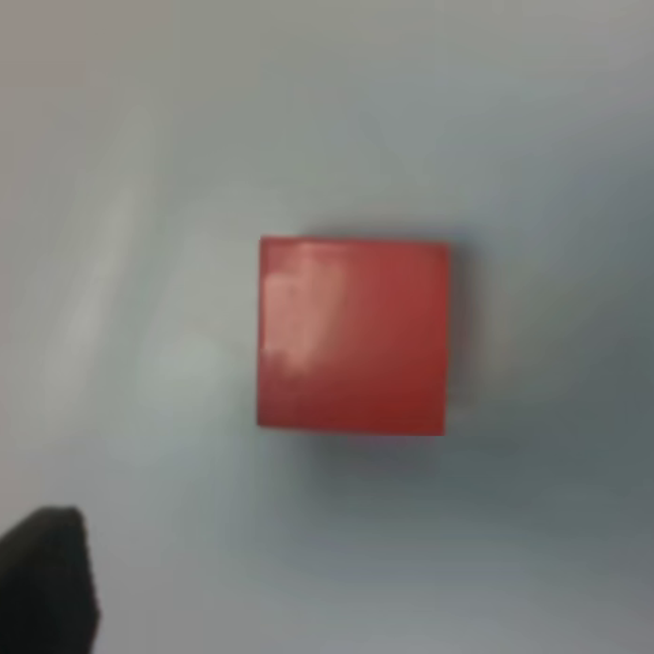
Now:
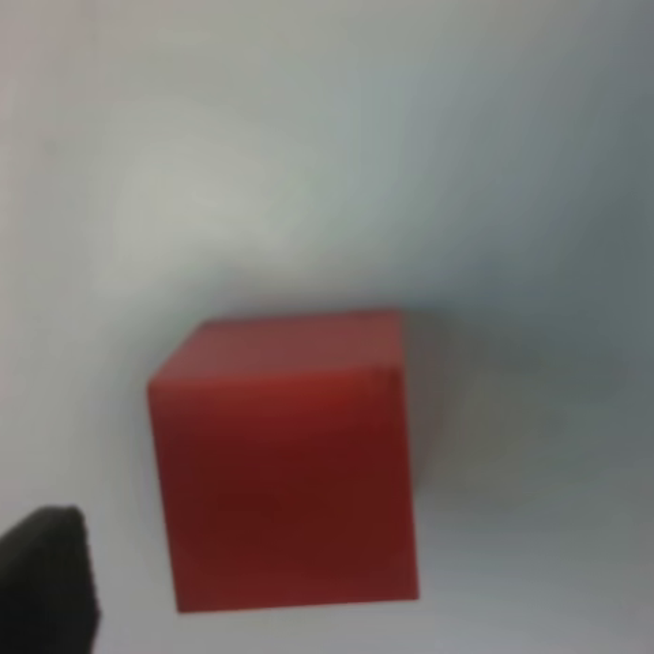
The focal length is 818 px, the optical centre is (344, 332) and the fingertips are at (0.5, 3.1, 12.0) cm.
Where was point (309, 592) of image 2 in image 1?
[359, 416]
